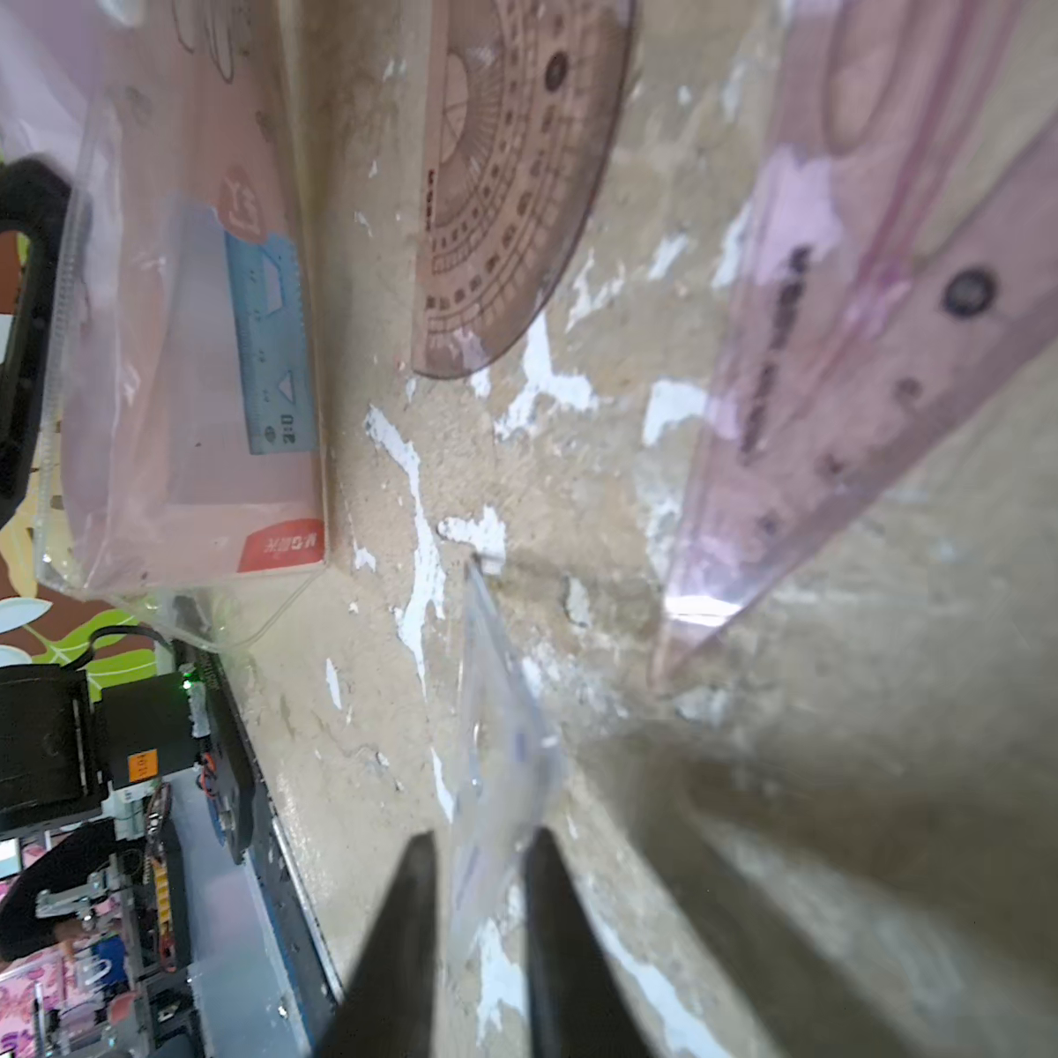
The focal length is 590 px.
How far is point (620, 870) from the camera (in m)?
0.104
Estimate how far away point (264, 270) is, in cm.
16.6
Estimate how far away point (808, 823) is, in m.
0.075
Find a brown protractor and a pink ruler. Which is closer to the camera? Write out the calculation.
Brown protractor: at (525, 60), depth: about 10.2 cm
Pink ruler: at (873, 343), depth: about 6.3 cm
Compare the depths: 6.3 < 10.2
Closer: pink ruler
